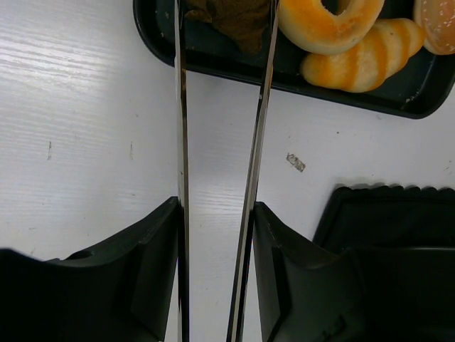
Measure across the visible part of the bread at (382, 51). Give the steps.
Physical size ~ 11.9 cm
Opposite edges: (315, 85), (423, 31)
Apparent size = sqrt((423 - 315)**2 + (85 - 31)**2) = 121 px
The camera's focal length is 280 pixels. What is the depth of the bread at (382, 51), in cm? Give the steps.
Depth = focal length * physical size / apparent size = 280 * 11.9 / 121 = 27.5 cm
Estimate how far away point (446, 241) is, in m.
0.467
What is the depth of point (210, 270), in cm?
33.6
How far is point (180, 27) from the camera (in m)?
0.218
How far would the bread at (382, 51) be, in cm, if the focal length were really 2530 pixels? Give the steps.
Depth = focal length * physical size / apparent size = 2530 * 11.9 / 121 = 248.8 cm
